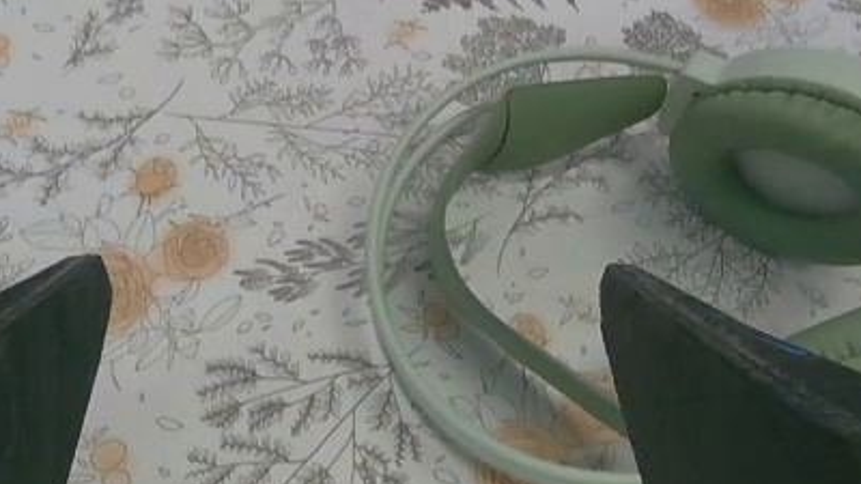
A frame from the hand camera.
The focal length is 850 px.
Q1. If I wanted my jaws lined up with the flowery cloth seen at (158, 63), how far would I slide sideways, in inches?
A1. left 3.8

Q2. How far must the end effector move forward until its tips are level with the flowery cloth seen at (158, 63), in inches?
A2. 8.5

